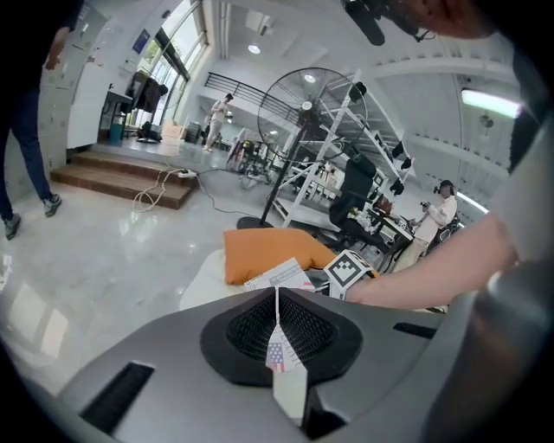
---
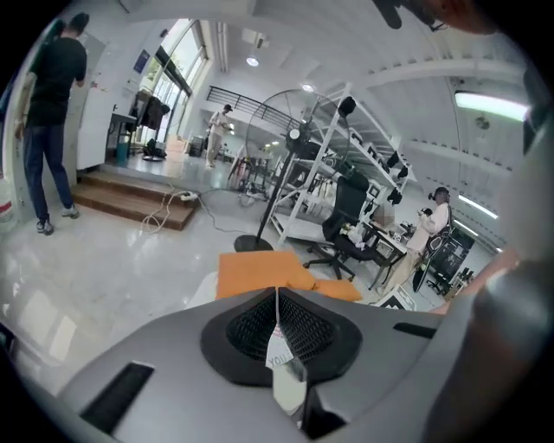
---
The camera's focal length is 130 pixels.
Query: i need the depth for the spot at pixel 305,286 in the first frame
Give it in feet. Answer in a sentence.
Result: The camera sees the spot at pixel 305,286 in the first frame at a depth of 1.0 feet.
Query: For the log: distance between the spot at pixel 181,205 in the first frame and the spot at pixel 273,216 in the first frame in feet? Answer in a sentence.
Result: The segment joining the spot at pixel 181,205 in the first frame and the spot at pixel 273,216 in the first frame has a length of 3.5 feet.
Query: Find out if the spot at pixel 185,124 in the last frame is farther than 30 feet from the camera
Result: No.
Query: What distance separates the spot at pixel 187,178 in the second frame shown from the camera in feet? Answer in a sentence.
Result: Measured from the camera, the spot at pixel 187,178 in the second frame shown is 5.1 feet away.
